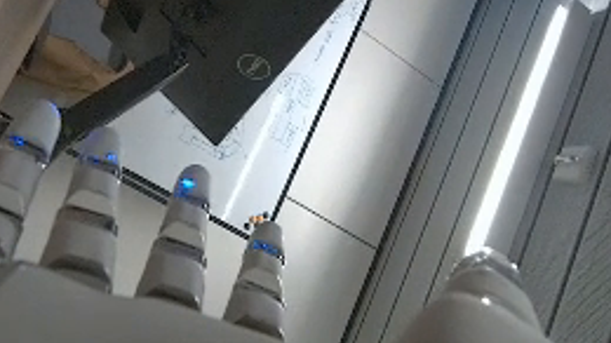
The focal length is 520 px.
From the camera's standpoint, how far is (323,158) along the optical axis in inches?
97.04

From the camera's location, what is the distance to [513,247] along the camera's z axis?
192.5cm

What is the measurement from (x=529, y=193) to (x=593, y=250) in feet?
1.167

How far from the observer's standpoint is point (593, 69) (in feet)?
6.415

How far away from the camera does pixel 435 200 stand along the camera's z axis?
2357mm

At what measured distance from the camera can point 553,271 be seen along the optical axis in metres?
1.740

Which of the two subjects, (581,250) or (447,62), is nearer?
(581,250)

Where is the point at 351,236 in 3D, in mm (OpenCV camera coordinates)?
(213, 289, 2535)

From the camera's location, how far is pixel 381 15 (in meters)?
2.524

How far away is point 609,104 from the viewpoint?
6.011 feet

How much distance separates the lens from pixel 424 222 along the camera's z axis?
2.372m

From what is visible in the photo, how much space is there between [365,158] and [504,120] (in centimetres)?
63.9

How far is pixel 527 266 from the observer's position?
1.839 metres

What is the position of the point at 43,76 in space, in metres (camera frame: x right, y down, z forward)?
(-0.853, -0.285, 1.633)

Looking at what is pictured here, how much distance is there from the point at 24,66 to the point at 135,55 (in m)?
0.699

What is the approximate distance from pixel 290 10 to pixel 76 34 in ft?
3.697

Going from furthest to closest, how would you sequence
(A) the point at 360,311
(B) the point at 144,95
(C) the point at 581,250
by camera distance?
(A) the point at 360,311 → (C) the point at 581,250 → (B) the point at 144,95

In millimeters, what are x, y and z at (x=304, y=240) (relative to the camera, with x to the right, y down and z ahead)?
(-13, 301, 2447)

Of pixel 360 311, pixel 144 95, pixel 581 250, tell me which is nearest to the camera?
pixel 144 95

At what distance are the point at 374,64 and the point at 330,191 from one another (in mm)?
604

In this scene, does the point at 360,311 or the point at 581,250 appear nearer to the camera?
the point at 581,250

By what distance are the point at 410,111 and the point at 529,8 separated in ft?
2.177
